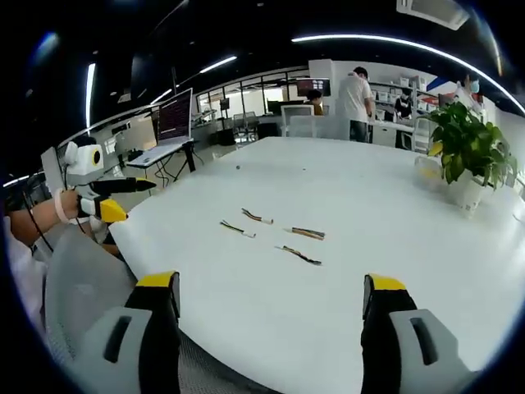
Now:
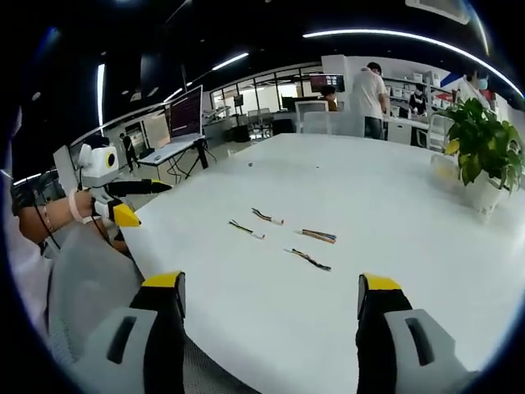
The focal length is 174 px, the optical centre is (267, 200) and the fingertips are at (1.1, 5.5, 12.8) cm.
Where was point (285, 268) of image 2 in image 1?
[277, 265]
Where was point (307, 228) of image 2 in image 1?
[297, 227]
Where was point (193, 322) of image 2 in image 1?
[188, 321]
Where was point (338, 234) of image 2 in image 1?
[326, 231]
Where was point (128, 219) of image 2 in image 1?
[115, 213]
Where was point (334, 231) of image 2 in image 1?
[322, 229]
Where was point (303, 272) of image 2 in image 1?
[294, 268]
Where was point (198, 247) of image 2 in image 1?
[190, 247]
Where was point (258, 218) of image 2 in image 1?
[248, 218]
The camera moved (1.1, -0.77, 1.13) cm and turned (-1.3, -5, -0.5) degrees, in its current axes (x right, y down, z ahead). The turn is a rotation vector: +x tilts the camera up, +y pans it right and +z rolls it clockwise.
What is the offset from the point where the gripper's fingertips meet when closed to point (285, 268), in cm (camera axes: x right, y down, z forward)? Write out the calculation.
Same point in image 1: (277, 265)
Lens distortion: small
With the camera's turn undone = (277, 265) rotated by (1.3, 5, 0.5) degrees = (292, 261)
Disparity in x = 292 − 285 = 7 px, too small to triangulate
Depth by eye ≈ 26.4 cm
Right of the camera ≈ 2.9 cm
Down from the camera ≈ 11.1 cm
Offset = (right, down, depth) − fingertips = (2.9, 11.1, 26.4) − (1.1, 5.5, 12.8) = (1.8, 5.6, 13.6) cm
Would closing now pinch that exact spot? no
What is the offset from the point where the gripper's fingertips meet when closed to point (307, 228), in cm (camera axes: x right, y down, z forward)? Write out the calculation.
Same point in image 1: (297, 227)
Lens distortion: small
With the camera's turn undone = (297, 227) rotated by (1.3, 5, 0.5) degrees = (313, 224)
Disparity in x = 313 − 307 = 6 px, too small to triangulate
Depth by eye ≈ 33.8 cm
Right of the camera ≈ 7.9 cm
Down from the camera ≈ 5.7 cm
Offset = (right, down, depth) − fingertips = (7.9, 5.7, 33.8) − (1.1, 5.5, 12.8) = (6.8, 0.2, 21.0) cm
Would closing now pinch that exact spot? no
